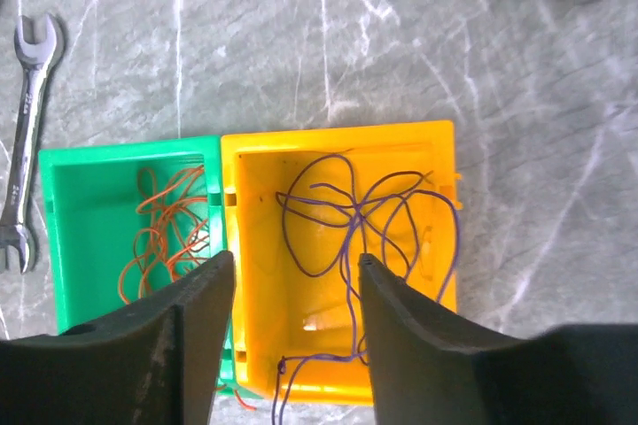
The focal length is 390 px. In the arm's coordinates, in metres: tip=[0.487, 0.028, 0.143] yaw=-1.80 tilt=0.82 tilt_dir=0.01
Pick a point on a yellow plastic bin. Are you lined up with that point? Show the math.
Yellow plastic bin: at (291, 313)
Spot straight below the gripper: (346, 224)
Offset right in the image ~ -0.040 m
Offset up in the image ~ -0.068 m
Image right, in the arm's axes = (cos(yaw), sin(yaw)) = (cos(-1.80), sin(-1.80)) = (-0.227, -0.974)
Image up, in the arm's axes = (-sin(yaw), cos(yaw)) = (0.974, -0.227)
Move = offset right * image right + offset up * image up = -0.040 * (-0.227, -0.974) + (-0.068) * (0.974, -0.227) = (-0.057, 0.054) m
Goal = tip + move = (0.487, 0.028) + (-0.057, 0.054) = (0.430, 0.082) m
Length of the move = sqrt((-0.057)**2 + 0.054**2) = 0.079 m
Lined up (within 0.02 m)? 0.079 >= 0.02, so no
